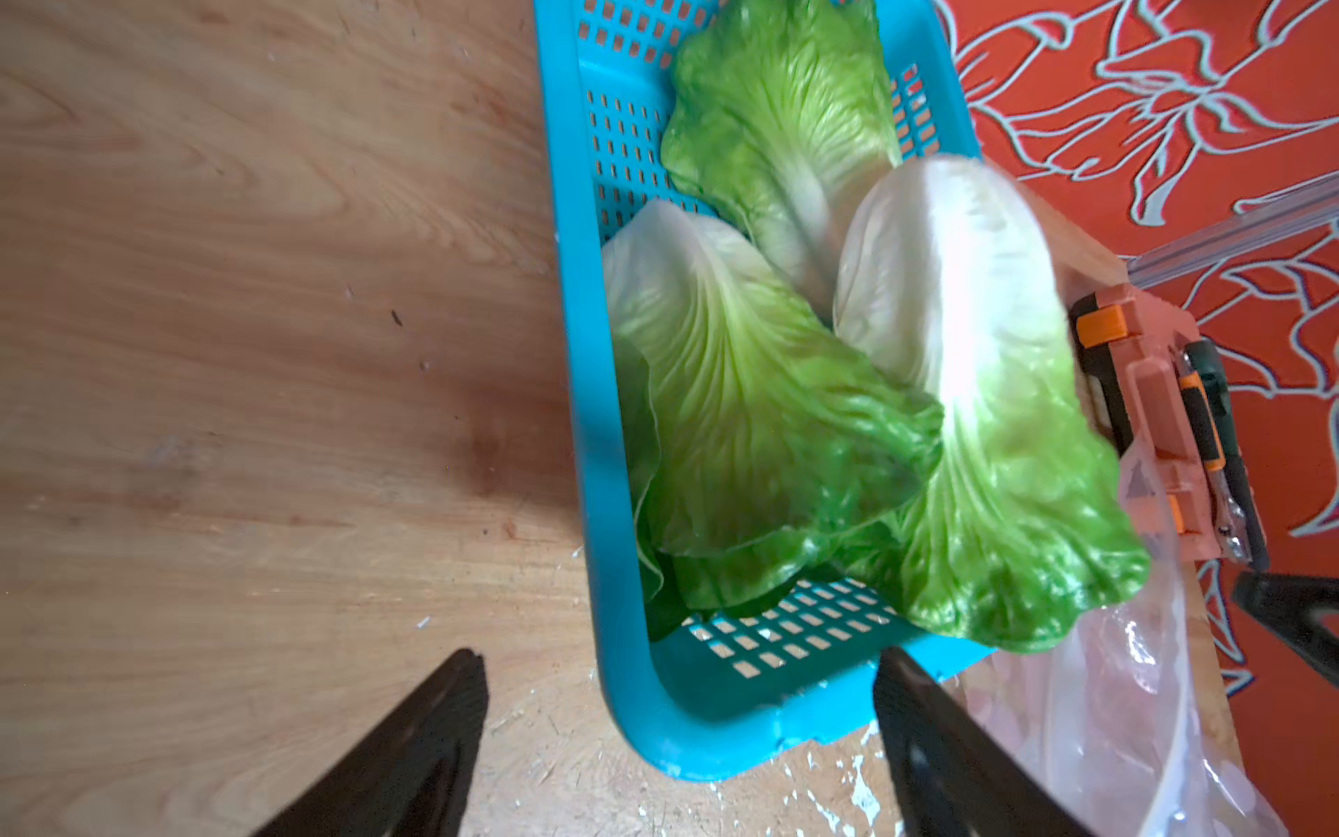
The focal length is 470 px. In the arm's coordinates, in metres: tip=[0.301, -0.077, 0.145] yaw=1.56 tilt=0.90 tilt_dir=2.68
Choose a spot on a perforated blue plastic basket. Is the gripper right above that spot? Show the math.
Perforated blue plastic basket: pixel (718, 695)
Where the gripper would land: (611, 645)
Error right in the picture ≈ 0.034 m
Error up in the picture ≈ -0.015 m
Picture right, in the arm's axes = (cos(yaw), sin(yaw)) = (cos(1.56), sin(1.56)) = (0.011, 1.000)
Picture up, in the arm's axes = (-sin(yaw), cos(yaw)) = (-1.000, 0.011)
Move = error right × picture right + error up × picture up = 0.034 × (0.011, 1.000) + (-0.015) × (-1.000, 0.011) = (0.015, 0.034) m
Target = tip + move = (0.301, -0.077) + (0.015, 0.034) = (0.316, -0.043) m
Length of the move = √(0.015² + 0.034²) = 0.037 m
Lined up (within 0.02 m)? 0.037 ≥ 0.02, so no
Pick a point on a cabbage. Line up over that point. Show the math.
Cabbage: pixel (1011, 550)
Where the gripper would land: (611, 645)
Error right in the picture ≈ 0.130 m
Error up in the picture ≈ 0.023 m
Picture right, in the arm's axes = (cos(yaw), sin(yaw)) = (cos(1.56), sin(1.56)) = (0.011, 1.000)
Picture up, in the arm's axes = (-sin(yaw), cos(yaw)) = (-1.000, 0.011)
Move = error right × picture right + error up × picture up = 0.130 × (0.011, 1.000) + 0.023 × (-1.000, 0.011) = (-0.022, 0.130) m
Target = tip + move = (0.301, -0.077) + (-0.022, 0.130) = (0.279, 0.053) m
Length of the move = √((-0.022)² + 0.130²) = 0.132 m
Lined up to begin with (within 0.02 m)? 0.132 ≥ 0.02, so no
